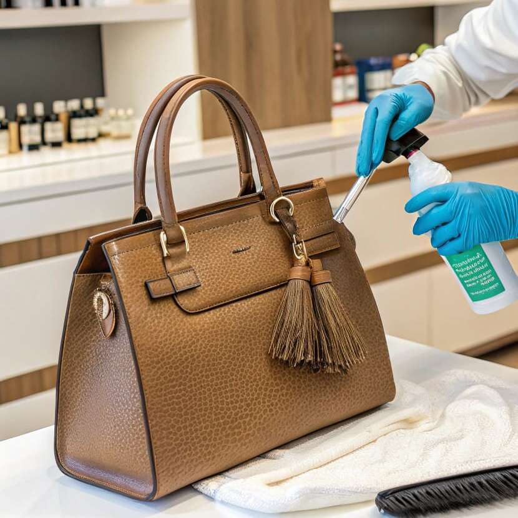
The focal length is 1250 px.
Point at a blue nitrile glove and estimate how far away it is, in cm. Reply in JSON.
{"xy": [390, 122], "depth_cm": 156.2}
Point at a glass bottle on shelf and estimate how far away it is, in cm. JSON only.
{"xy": [337, 74], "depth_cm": 319.9}
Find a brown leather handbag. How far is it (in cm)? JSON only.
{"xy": [211, 325], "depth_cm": 124.7}
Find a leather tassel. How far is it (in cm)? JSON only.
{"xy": [333, 326], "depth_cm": 128.6}
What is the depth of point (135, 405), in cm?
121.2
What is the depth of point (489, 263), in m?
1.390
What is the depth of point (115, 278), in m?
1.205
